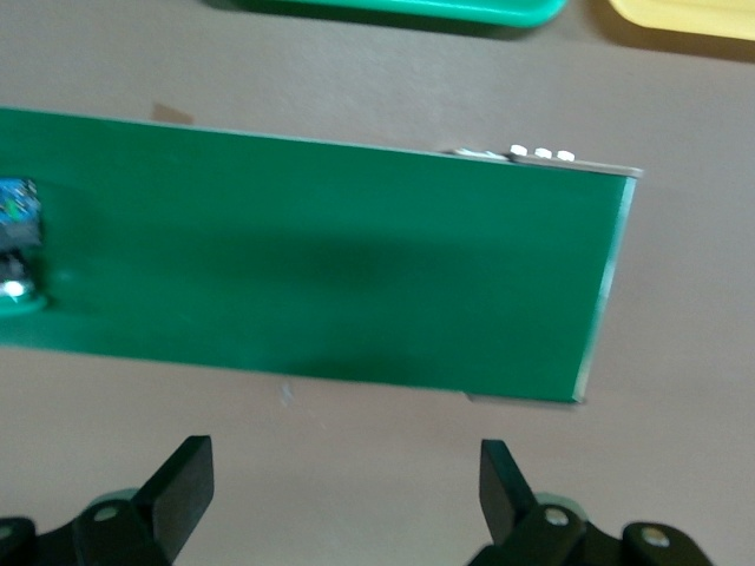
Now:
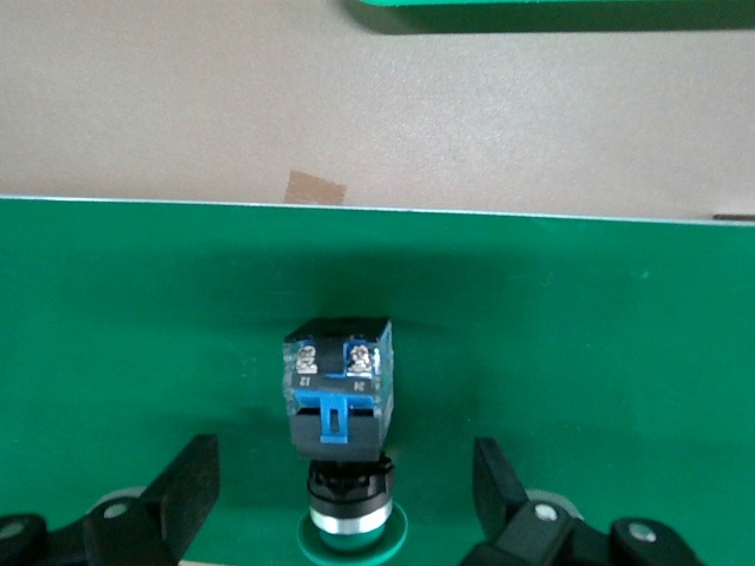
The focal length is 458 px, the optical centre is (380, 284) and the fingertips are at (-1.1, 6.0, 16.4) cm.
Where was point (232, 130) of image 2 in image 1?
[111, 69]
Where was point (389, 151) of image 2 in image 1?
[224, 94]
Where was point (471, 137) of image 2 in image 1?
[277, 88]
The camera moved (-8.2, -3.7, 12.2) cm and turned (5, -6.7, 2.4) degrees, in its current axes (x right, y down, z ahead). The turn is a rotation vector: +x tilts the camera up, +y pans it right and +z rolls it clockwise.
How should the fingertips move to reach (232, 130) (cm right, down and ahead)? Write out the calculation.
In image 1: (111, 69)
Lens distortion: too large to triangulate
Estimated depth ~ 22.7 cm
Right of the camera = (x - centre x) * depth / focal length = (232 - 380) * 22.7 / 458 = -7.3 cm
Down from the camera = (y - centre y) * depth / focal length = (130 - 284) * 22.7 / 458 = -7.6 cm
Offset = (right, down, depth) - fingertips = (-7.3, -7.6, 22.7) - (-1.1, 6.0, 16.4) = (-6.2, -13.6, 6.3) cm
Between the fingers? no
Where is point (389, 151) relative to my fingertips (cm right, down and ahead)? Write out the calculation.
In image 1: (224, 94)
Lens distortion: small
With the camera's turn undone = (224, 94) rotated by (-5, 6.7, -2.4) degrees = (279, 150)
Disparity in x = 279 - 389 = -110 px
Pixels from centre = 279 - 380 = -101 px
Depth = (focal length * move right - pixels from centre * move ahead) / disparity = (458 * (-8.2) - (-101) * 12.2) / (-110) = (-3755.6 - (-1232.2)) / (-110) = -2523.4 / (-110) = 22.9 cm
Right of the camera = (x - centre x) * depth / focal length = (389 - 380) * 22.9 / 458 = 0.5 cm
Down from the camera = (y - centre y) * depth / focal length = (151 - 284) * 22.9 / 458 = -6.6 cm
Offset = (right, down, depth) - fingertips = (0.5, -6.6, 22.9) - (-1.1, 6.0, 16.4) = (1.6, -12.6, 6.5) cm
Between the fingers? no
